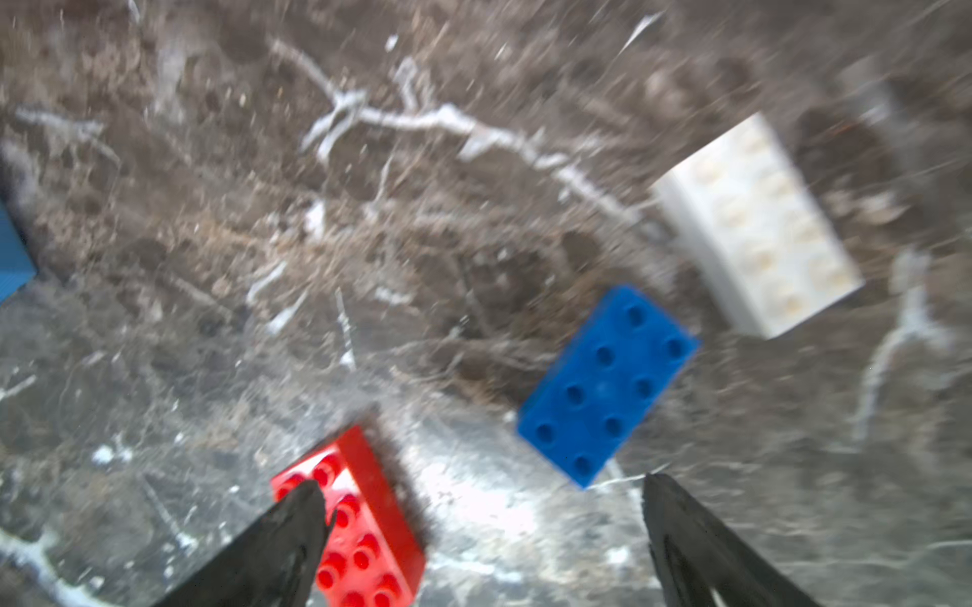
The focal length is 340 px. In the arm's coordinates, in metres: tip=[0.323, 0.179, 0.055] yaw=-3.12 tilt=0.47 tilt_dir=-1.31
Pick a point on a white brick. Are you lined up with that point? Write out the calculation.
White brick: pixel (757, 226)
Spot straight below the gripper: (500, 430)
Gap right in the picture ≈ 0.088 m
Gap up in the picture ≈ 0.075 m
Picture right, in the arm's axes = (cos(yaw), sin(yaw)) = (cos(-3.12), sin(-3.12)) = (-1.000, -0.022)
Picture up, in the arm's axes = (-sin(yaw), cos(yaw)) = (0.022, -1.000)
Move = gap right · picture right + gap up · picture up = 0.088 · (-1.000, -0.022) + 0.075 · (0.022, -1.000) = (-0.086, -0.077) m
Goal = tip + move = (0.323, 0.179) + (-0.086, -0.077) = (0.237, 0.102) m
Length of the move = √((-0.086)² + (-0.077)²) = 0.115 m
Lined up (within 0.02 m)? 0.115 ≥ 0.02, so no
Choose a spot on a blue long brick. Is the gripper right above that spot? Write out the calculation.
Blue long brick: pixel (607, 386)
Spot straight below the gripper: (500, 430)
Gap right in the picture ≈ 0.039 m
Gap up in the picture ≈ 0.024 m
Picture right, in the arm's axes = (cos(yaw), sin(yaw)) = (cos(-3.12), sin(-3.12)) = (-1.000, -0.022)
Picture up, in the arm's axes = (-sin(yaw), cos(yaw)) = (0.022, -1.000)
Move = gap right · picture right + gap up · picture up = 0.039 · (-1.000, -0.022) + 0.024 · (0.022, -1.000) = (-0.038, -0.025) m
Goal = tip + move = (0.323, 0.179) + (-0.038, -0.025) = (0.285, 0.154) m
Length of the move = √((-0.038)² + (-0.025)²) = 0.045 m
Lined up (within 0.02 m)? 0.045 ≥ 0.02, so no
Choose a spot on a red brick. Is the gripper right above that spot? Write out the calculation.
Red brick: pixel (363, 526)
Spot straight below the gripper: (500, 430)
Gap right in the picture ≈ -0.050 m
Gap up in the picture ≈ -0.028 m
Picture right, in the arm's axes = (cos(yaw), sin(yaw)) = (cos(-3.12), sin(-3.12)) = (-1.000, -0.022)
Picture up, in the arm's axes = (-sin(yaw), cos(yaw)) = (0.022, -1.000)
Move = gap right · picture right + gap up · picture up = -0.050 · (-1.000, -0.022) + (-0.028) · (0.022, -1.000) = (0.049, 0.029) m
Goal = tip + move = (0.323, 0.179) + (0.049, 0.029) = (0.372, 0.208) m
Length of the move = √(0.049² + 0.029²) = 0.057 m
Lined up (within 0.02 m)? 0.057 ≥ 0.02, so no
